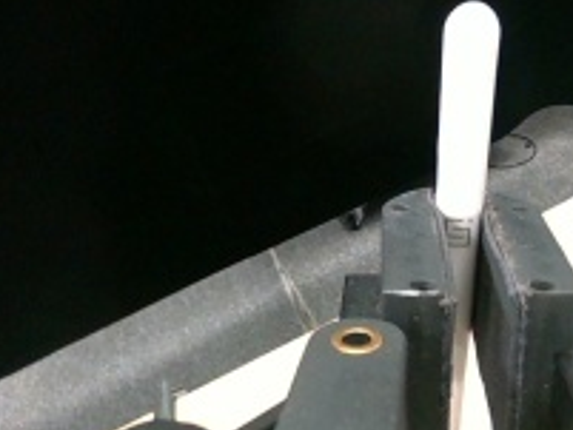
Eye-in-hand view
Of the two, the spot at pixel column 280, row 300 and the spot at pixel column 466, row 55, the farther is the spot at pixel column 280, row 300.
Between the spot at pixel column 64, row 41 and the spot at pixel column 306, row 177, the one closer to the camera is the spot at pixel column 64, row 41.
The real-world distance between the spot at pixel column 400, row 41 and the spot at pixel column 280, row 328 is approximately 74 centimetres.
